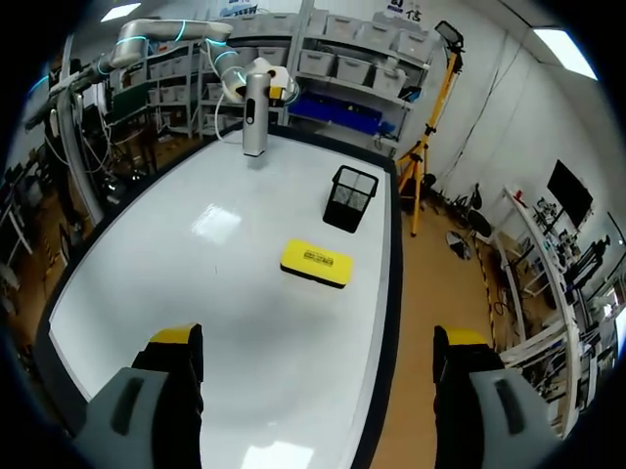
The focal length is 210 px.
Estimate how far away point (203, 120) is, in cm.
200.2
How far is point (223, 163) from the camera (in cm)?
49.4
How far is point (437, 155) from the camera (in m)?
2.011
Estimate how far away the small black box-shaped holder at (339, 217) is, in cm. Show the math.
Real size ≈ 12.2 cm
Edges: (337, 227), (360, 171)
Size in the image = sqrt((360 - 337)^2 + (227 - 171)^2) = 61 px
Distance = focal length * real size / size in the image = 210 * 12.2 / 61 = 42.0 cm
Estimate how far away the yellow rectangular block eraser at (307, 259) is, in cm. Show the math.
Real size ≈ 10.6 cm
Edges: (284, 252), (350, 274)
Size in the image = sqrt((350 - 284)^2 + (274 - 252)^2) = 70 px
Distance = focal length * real size / size in the image = 210 * 10.6 / 70 = 31.8 cm
